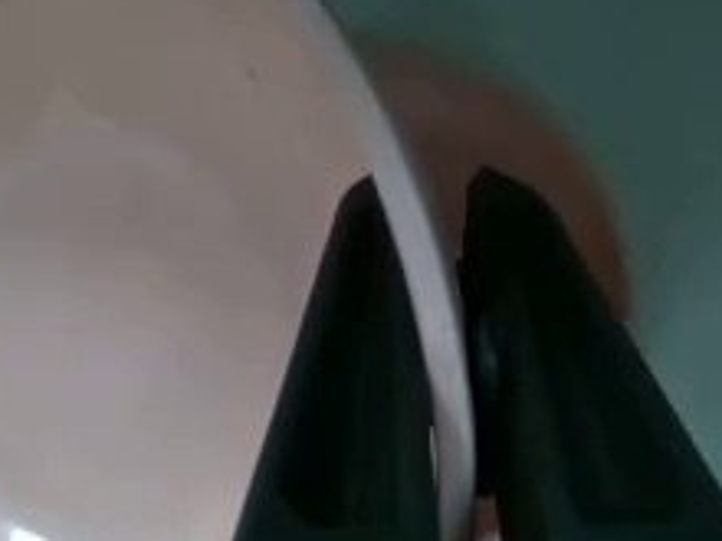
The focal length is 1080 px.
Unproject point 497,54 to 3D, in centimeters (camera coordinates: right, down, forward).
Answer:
(4.2, -6.6, 32.5)

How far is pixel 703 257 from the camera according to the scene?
27.1 cm

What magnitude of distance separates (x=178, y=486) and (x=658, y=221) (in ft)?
0.528

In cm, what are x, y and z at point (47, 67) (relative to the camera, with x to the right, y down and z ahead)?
(-4.7, -3.1, 16.1)

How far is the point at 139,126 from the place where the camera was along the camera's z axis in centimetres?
16.2

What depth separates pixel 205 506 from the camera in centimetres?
16.7

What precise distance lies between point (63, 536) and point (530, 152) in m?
0.149

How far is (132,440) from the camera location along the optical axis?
6.72 inches

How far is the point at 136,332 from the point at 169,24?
0.050 meters

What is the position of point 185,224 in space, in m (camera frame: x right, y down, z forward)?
(-0.026, -0.007, 0.164)

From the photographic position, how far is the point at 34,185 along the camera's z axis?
0.564 feet

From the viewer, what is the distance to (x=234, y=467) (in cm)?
16.5

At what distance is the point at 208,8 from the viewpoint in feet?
0.455

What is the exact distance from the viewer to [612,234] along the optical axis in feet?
0.874

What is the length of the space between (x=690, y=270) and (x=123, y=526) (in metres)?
0.160

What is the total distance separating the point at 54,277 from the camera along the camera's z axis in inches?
6.82
